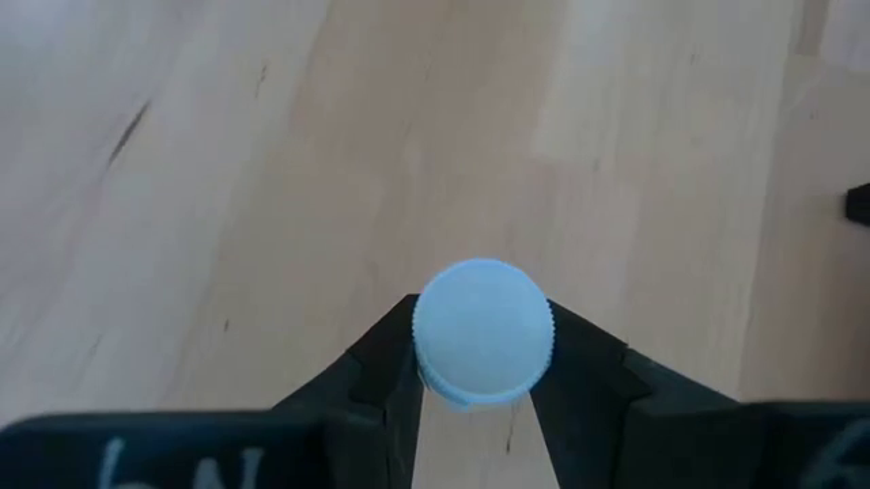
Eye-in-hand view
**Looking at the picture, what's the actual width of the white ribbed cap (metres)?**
About 0.026 m.

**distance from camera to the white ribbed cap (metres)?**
Around 0.081 m.

